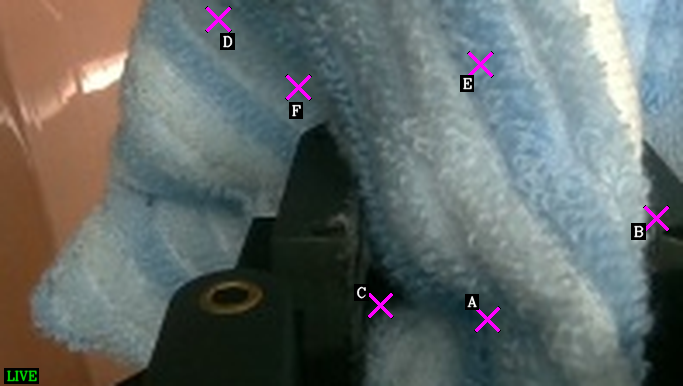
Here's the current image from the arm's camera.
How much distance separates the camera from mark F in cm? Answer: approx. 9.9 cm
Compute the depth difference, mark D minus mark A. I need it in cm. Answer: approx. 2.5 cm
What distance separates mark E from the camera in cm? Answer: approx. 7.8 cm
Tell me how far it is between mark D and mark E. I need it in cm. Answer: approx. 4.3 cm
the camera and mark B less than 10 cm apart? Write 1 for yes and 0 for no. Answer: 1
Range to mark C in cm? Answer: approx. 8.9 cm
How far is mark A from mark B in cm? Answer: approx. 2.1 cm
